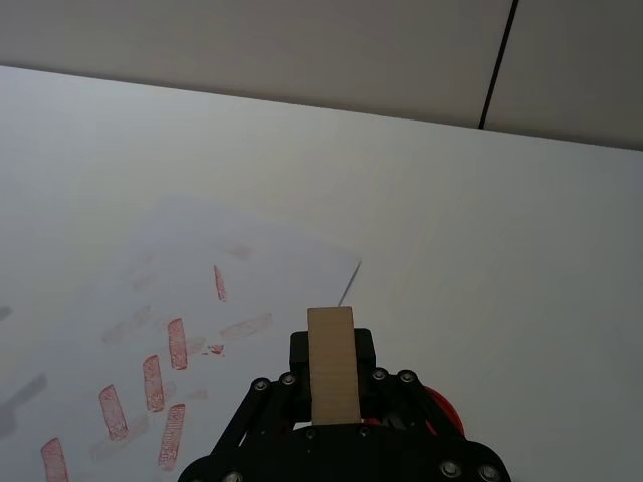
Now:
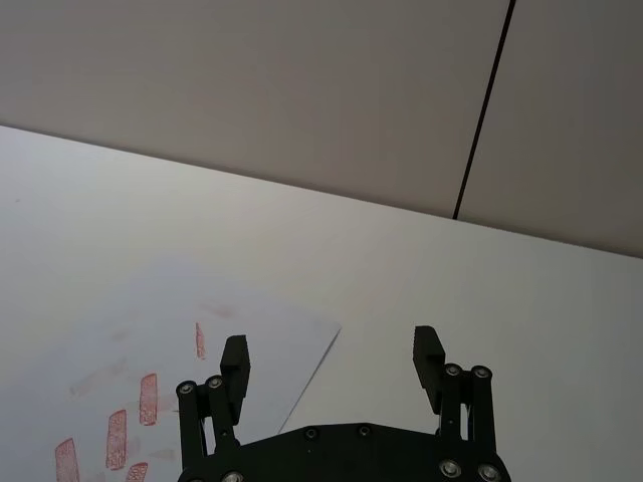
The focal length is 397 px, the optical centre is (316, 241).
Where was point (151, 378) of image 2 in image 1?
[176, 323]
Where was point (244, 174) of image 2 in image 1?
[247, 96]
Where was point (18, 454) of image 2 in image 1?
[67, 400]
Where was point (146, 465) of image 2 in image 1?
[183, 406]
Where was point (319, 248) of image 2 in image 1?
[334, 175]
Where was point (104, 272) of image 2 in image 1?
[116, 220]
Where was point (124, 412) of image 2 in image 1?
[155, 357]
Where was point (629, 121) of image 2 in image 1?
out of view
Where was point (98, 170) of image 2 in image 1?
[93, 107]
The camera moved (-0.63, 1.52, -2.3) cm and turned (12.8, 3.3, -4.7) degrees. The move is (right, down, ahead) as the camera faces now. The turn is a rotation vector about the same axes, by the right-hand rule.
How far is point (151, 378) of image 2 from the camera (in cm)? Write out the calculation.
Match in image 1: (176, 323)
Lens distortion: small
Without the rotation = (176, 323) rotated by (-12.8, -3.3, 4.7) degrees = (127, 410)
Parallax in y = 410 − 378 = 32 px
Pixels from centre = 410 − 241 = 169 px
Depth = (focal length × move down − pixels from centre × move ahead) ÷ parallax = (397 × 1.52 − 169 × (-2.3)) ÷ 32 = (603.44 − (-388.7)) ÷ 32 = 992.14 ÷ 32 = 31.0 cm
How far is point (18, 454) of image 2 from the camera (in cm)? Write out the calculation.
Match in image 1: (67, 400)
Lens distortion: small
Without the rotation = (67, 400) rotated by (-12.8, -3.3, 4.7) degrees = (-19, 498)
Parallax in y = 498 − 454 = 44 px
Pixels from centre = 498 − 241 = 257 px
Depth = (focal length × move down − pixels from centre × move ahead) ÷ parallax = (397 × 1.52 − 257 × (-2.3)) ÷ 44 = (603.44 − (-591.1)) ÷ 44 = 1194.54 ÷ 44 = 27.1 cm
